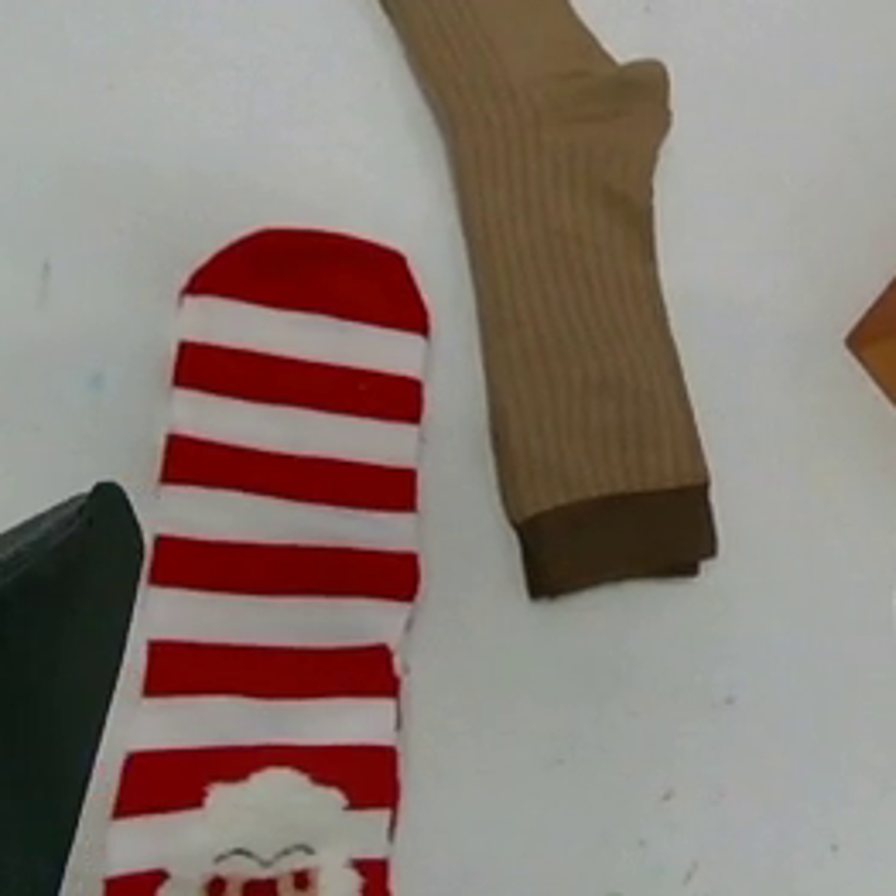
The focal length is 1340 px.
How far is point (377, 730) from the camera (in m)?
0.395
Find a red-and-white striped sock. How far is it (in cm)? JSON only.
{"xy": [254, 798], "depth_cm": 37.1}
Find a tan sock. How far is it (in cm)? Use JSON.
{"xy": [552, 124], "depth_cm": 48.7}
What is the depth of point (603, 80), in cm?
49.7
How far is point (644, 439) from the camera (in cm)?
47.2
